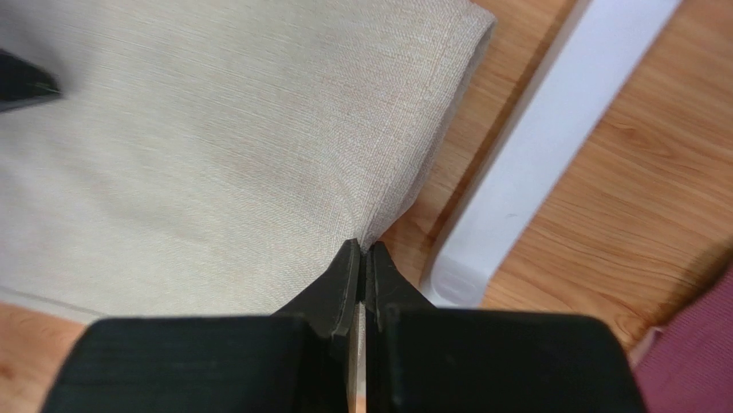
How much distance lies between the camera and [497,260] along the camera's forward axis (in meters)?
0.19

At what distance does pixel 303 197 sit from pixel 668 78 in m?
0.18

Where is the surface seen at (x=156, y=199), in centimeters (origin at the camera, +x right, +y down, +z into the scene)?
(-12.1, -0.3, 21.5)

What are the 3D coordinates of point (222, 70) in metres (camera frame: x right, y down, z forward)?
(-0.072, -0.069, 0.189)

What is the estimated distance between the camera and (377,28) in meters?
0.17

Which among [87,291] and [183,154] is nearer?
[183,154]

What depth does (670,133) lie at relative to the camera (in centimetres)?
17.4

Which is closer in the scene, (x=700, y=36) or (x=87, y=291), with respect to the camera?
(x=700, y=36)

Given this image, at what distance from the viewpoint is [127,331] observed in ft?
0.11

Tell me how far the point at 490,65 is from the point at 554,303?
0.440ft

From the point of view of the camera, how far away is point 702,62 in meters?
0.16

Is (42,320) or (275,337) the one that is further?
(42,320)

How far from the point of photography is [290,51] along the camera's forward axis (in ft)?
0.60

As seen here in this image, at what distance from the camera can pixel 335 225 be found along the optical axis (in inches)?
8.03

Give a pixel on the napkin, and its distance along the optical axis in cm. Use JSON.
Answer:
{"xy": [215, 129], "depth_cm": 19.9}

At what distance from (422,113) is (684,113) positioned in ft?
0.40

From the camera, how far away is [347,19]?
0.571 feet

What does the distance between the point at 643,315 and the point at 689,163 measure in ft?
0.28
